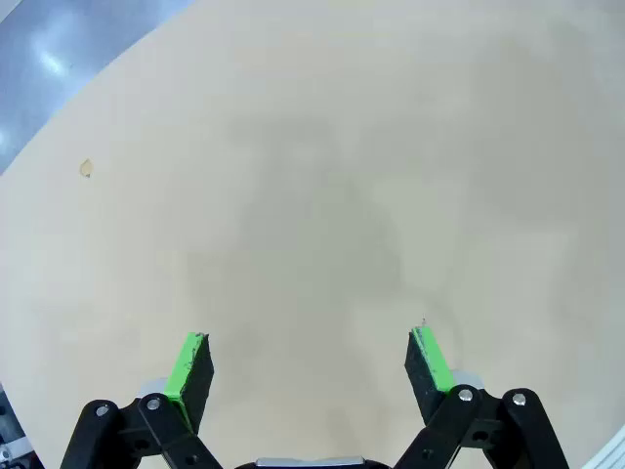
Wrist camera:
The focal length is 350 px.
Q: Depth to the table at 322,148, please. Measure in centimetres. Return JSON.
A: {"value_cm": 26.6}
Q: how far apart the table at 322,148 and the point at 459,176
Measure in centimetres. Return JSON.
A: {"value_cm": 10.8}
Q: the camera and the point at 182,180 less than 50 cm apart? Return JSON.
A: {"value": true}
